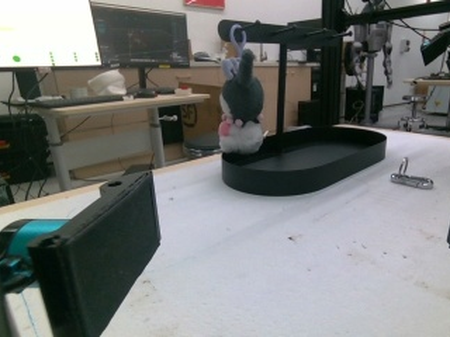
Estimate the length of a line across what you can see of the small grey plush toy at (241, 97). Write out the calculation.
Physical size ~ 12.5 cm
Opposite edges: (239, 152), (243, 51)
Size in pixels = sqrt((243 - 239)**2 + (152 - 51)**2) = 101 px
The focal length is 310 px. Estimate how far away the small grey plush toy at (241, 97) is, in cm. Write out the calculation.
Distance from the camera = focal length * physical size / size in pixels = 310 * 12.5 / 101 = 38.4 cm
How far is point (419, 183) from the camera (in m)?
0.354
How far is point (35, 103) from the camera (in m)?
1.277
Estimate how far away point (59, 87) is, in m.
2.095
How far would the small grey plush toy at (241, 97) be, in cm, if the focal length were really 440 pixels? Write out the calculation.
Distance from the camera = focal length * physical size / size in pixels = 440 * 12.5 / 101 = 54.5 cm
